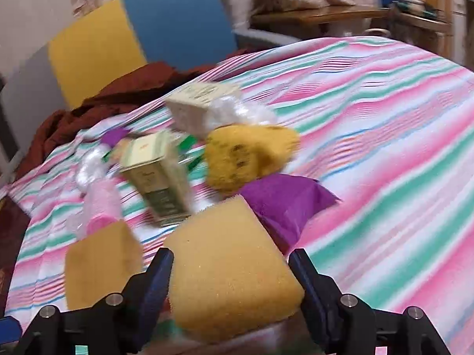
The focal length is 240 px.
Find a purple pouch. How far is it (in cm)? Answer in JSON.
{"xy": [282, 202], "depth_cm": 14.6}
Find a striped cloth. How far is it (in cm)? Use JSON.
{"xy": [419, 145], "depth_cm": 17.3}
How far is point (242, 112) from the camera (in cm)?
21.3
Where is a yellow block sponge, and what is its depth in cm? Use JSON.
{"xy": [232, 284], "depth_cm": 9.0}
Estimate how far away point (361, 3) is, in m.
0.93
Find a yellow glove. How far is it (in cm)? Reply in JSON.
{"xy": [239, 154], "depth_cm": 17.0}
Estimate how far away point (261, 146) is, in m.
0.17
